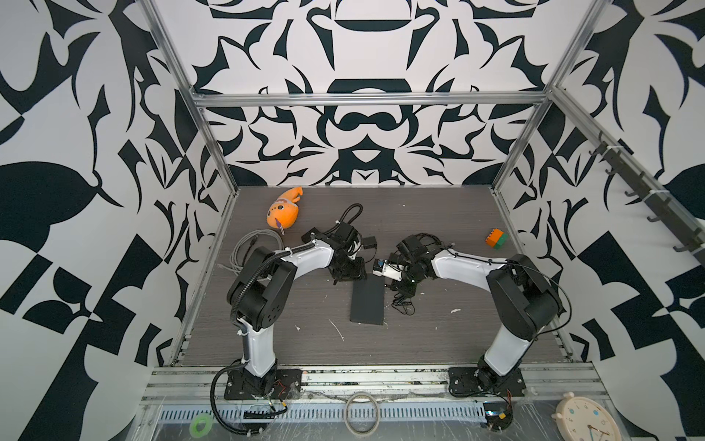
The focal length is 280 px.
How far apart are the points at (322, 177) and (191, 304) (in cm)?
70.1
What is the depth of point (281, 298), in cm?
50.1
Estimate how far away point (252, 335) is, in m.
0.545
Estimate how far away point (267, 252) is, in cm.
54.2
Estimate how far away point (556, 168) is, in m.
0.934
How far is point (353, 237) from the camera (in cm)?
81.7
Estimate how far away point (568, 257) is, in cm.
87.2
